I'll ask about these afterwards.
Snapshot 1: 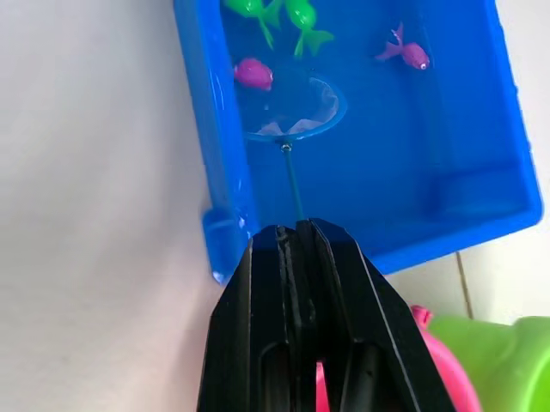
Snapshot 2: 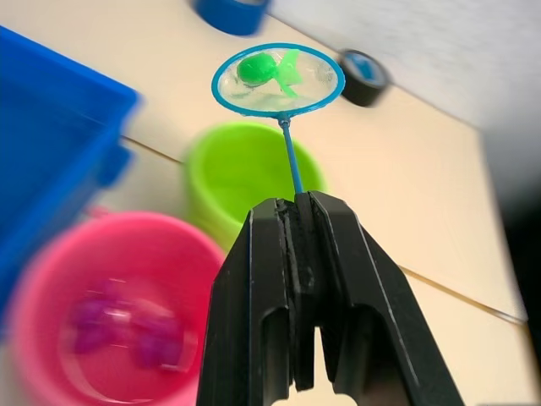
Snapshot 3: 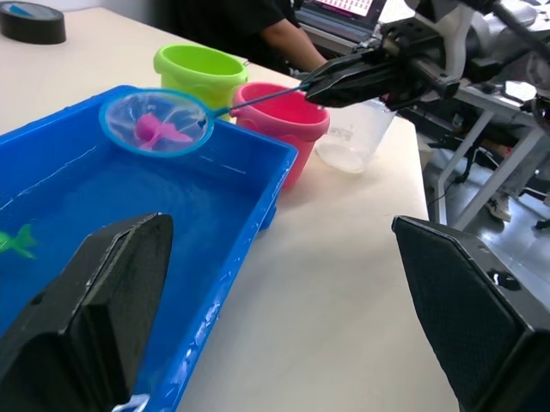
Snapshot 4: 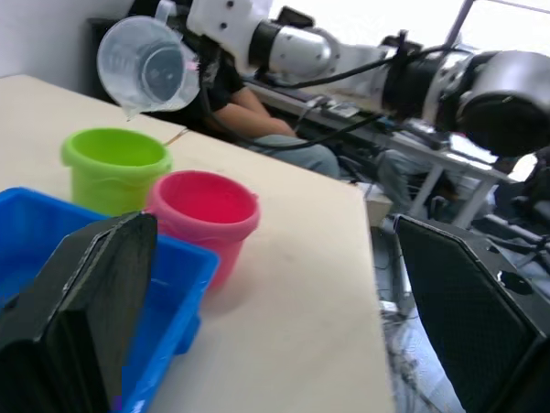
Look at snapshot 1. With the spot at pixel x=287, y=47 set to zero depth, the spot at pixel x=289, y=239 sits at -13.1 cm.
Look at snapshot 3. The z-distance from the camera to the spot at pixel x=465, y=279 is 6.9 cm.
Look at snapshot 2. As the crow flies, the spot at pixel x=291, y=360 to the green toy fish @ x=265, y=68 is 17.3 cm.
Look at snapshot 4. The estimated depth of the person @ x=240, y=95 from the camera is 110.4 cm.
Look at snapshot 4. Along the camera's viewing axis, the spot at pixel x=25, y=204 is 29.7 cm out.
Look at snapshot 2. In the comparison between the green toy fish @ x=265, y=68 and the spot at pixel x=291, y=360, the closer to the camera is the spot at pixel x=291, y=360.
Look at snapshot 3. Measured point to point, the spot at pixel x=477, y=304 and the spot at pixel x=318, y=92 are 23.5 cm apart.
